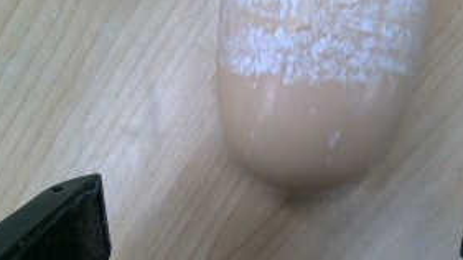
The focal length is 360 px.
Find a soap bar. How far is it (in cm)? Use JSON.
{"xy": [320, 41], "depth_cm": 9.1}
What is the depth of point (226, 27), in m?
0.098
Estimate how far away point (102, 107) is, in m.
0.126
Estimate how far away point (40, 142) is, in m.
0.130
